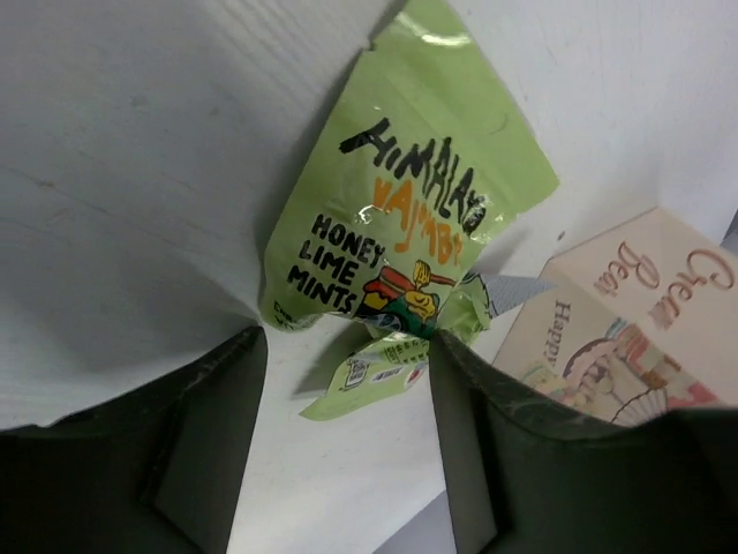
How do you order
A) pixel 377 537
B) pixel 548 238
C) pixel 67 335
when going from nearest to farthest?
pixel 67 335 → pixel 548 238 → pixel 377 537

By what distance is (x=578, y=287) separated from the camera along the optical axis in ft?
0.807

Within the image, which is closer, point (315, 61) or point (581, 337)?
point (315, 61)

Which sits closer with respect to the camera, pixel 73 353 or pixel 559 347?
pixel 73 353

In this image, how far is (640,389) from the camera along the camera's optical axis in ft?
0.760

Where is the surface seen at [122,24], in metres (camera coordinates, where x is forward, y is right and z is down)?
(0.075, -0.040, -0.043)

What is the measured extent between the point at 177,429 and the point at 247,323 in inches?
2.73

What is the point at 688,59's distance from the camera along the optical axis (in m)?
0.189

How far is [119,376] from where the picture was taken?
129 millimetres

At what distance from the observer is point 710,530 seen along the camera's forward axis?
0.104 feet

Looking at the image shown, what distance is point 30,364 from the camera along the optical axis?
11.0 centimetres

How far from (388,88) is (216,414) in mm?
84

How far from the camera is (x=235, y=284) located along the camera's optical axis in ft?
0.428

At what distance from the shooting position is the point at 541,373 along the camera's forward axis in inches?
11.43

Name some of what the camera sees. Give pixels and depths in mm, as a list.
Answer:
- smaller green packet (370,374): 213 mm

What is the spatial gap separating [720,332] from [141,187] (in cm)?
27.3

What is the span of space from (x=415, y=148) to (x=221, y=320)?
7.6 cm

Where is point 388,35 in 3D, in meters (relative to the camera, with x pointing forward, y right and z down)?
(0.103, 0.006, -0.056)
